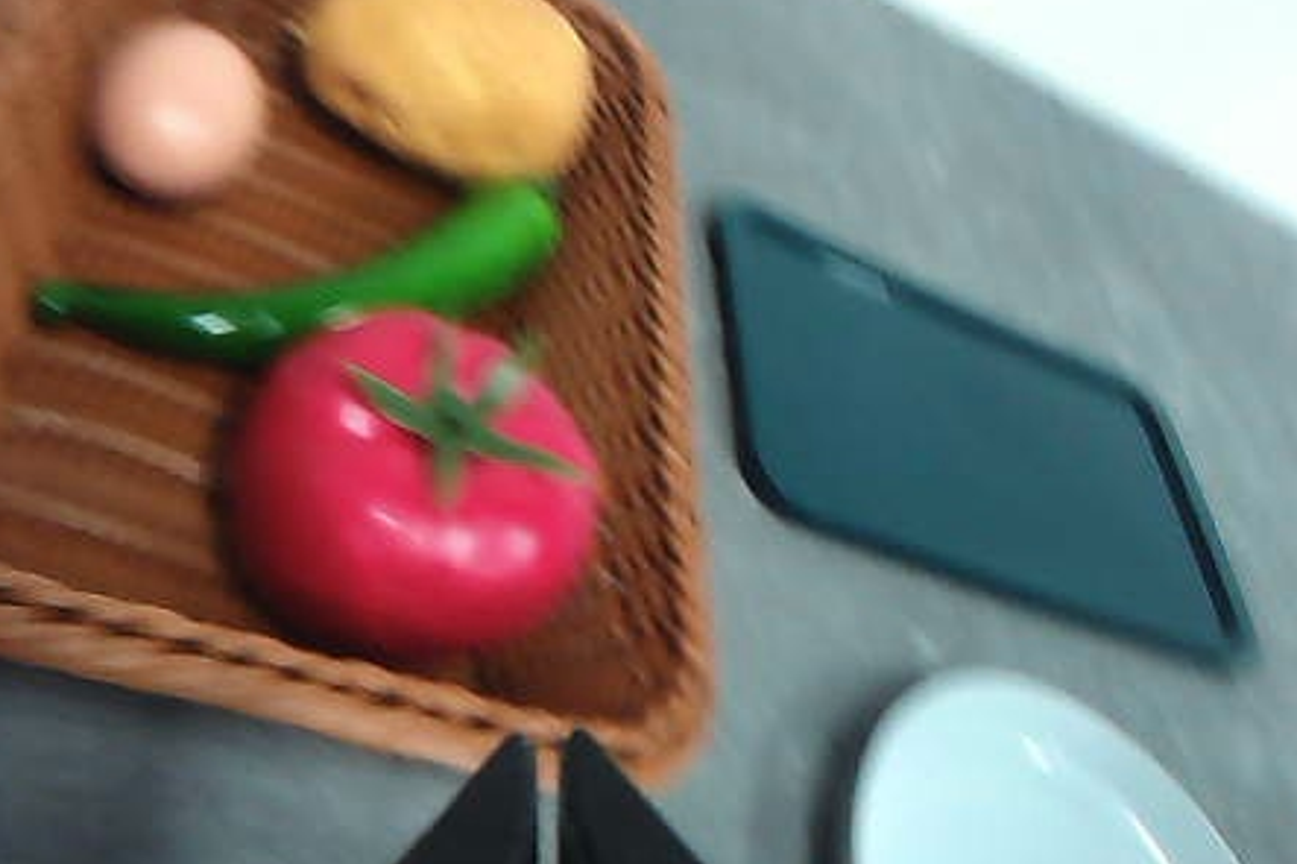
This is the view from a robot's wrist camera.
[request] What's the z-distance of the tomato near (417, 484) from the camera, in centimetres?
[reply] 27.4 centimetres
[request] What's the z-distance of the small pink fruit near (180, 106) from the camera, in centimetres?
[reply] 34.2 centimetres
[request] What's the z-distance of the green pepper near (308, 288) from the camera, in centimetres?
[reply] 34.6 centimetres
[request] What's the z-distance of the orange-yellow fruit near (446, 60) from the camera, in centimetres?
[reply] 38.5 centimetres
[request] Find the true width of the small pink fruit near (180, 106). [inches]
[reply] 1.7 inches
